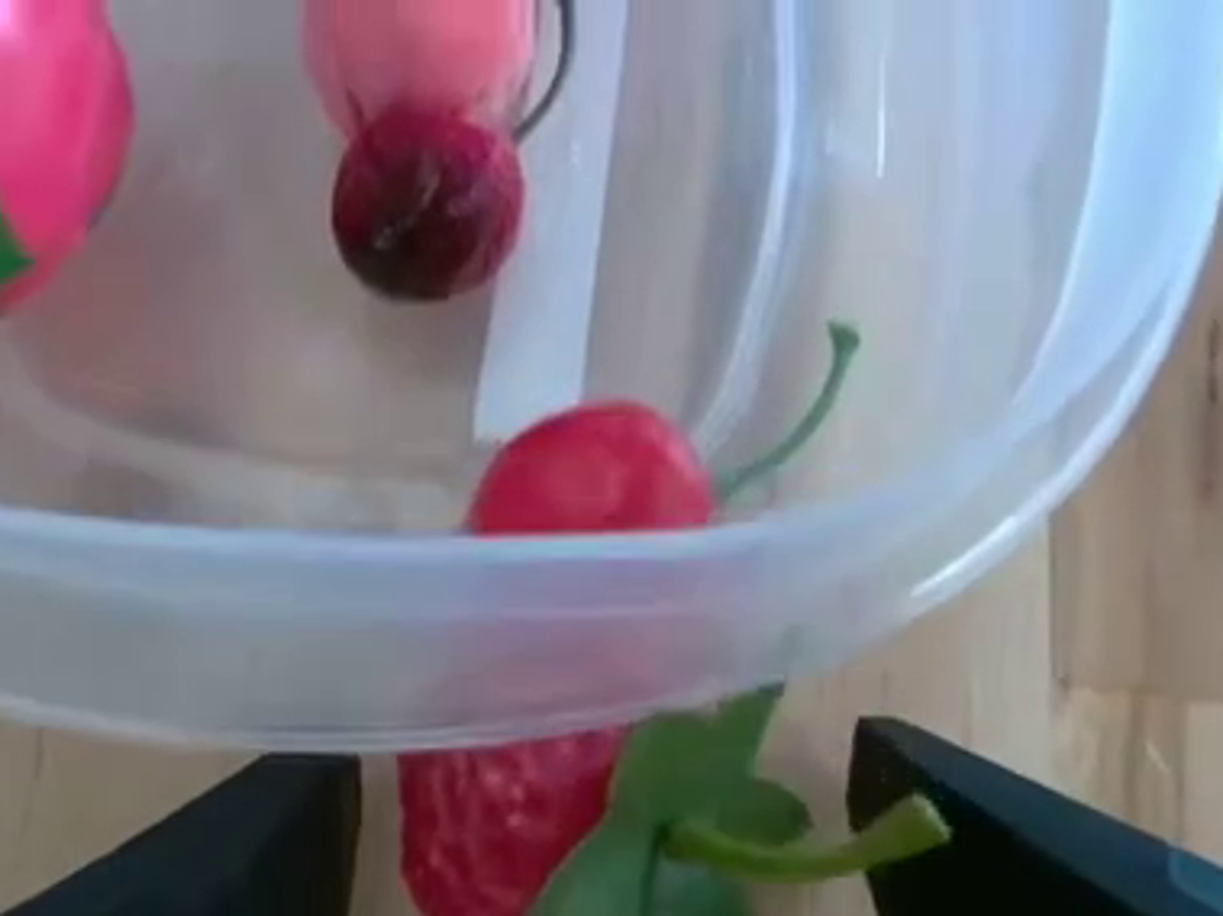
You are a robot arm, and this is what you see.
Question: In the real world, how wide is the dark cherry?
Answer: I'd put it at 2.2 centimetres.

Question: Need the closer of the dark cherry and the red strawberry to the camera.
Answer: The red strawberry is the nearer one.

Question: Please determine how far apart the dark cherry at (424, 198) and the red strawberry at (498, 869) are.
Answer: My estimate is 7.4 centimetres.

